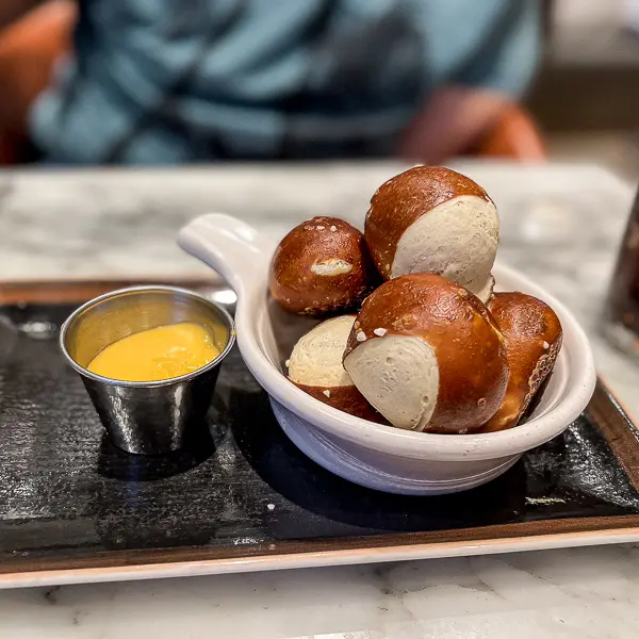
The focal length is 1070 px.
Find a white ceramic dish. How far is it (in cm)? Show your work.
Location: (358, 435)
Edge pixels: (179, 240), (530, 447)
Span in the image = √((530 − 179)² + (447 − 240)²) = 407 px
Real span ≈ 14.0 cm
Depth = focal length × real span ÷ span in the image = 1070 × 14.0 ÷ 407 = 36.8 cm
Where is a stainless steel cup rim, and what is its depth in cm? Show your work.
Location: (147, 289)
Edge pixels: (60, 340), (234, 331)
Span in the image = √((234 − 60)² + (340 − 331)²) = 174 px
Real span ≈ 6.6 cm
Depth = focal length × real span ÷ span in the image = 1070 × 6.6 ÷ 174 = 40.6 cm
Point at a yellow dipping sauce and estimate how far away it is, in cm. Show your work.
Location: (157, 354)
Edge pixels: (88, 367), (213, 343)
Span in the image = √((213 − 88)² + (367 − 343)²) = 127 px
Real span ≈ 4.9 cm
Depth = focal length × real span ÷ span in the image = 1070 × 4.9 ÷ 127 = 41.3 cm
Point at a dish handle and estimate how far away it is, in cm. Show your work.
Location: (229, 249)
Edge pixels: (189, 223), (265, 274)
Span in the image = √((265 − 189)² + (274 − 223)²) = 92 px
Real span ≈ 3.8 cm
Depth = focal length × real span ÷ span in the image = 1070 × 3.8 ÷ 92 = 44.2 cm
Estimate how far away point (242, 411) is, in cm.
41.4
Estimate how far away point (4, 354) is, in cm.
44.2
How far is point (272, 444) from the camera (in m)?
0.396
